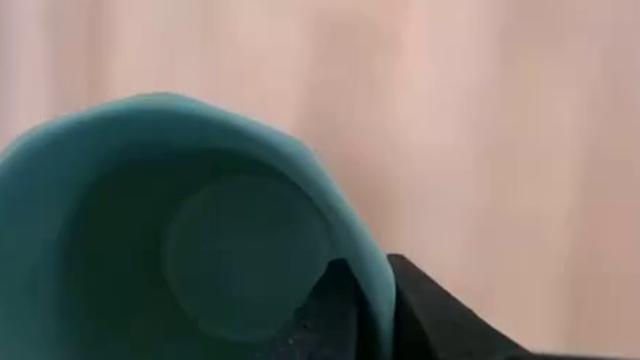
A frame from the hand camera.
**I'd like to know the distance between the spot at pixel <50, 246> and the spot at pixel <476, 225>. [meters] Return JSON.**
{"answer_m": 0.192}

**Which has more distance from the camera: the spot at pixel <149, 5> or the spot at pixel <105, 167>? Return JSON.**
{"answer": "spot at pixel <149, 5>"}

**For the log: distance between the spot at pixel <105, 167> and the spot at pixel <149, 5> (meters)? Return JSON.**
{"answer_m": 0.148}

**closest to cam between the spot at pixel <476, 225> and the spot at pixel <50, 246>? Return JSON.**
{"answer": "spot at pixel <50, 246>"}

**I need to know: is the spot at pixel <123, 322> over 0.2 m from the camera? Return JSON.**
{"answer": false}

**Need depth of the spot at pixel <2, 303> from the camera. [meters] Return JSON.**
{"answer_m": 0.099}

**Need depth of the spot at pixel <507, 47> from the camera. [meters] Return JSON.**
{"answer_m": 0.237}

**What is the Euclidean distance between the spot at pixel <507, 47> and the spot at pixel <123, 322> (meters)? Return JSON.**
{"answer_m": 0.215}

